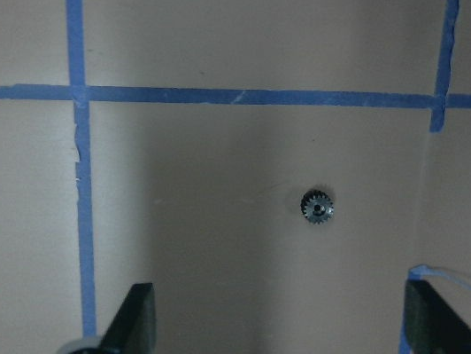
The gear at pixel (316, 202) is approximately 2 cm in width.
